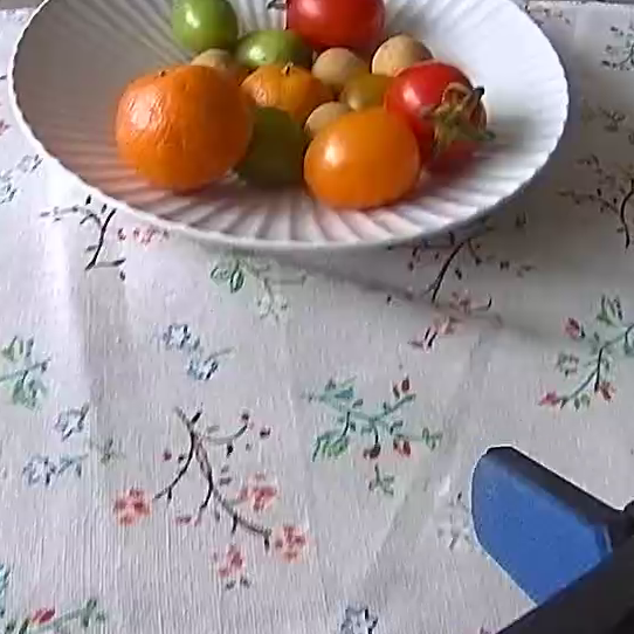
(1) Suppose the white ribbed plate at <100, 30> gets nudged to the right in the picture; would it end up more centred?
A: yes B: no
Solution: A
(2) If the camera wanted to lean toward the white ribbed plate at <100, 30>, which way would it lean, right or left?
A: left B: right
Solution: A
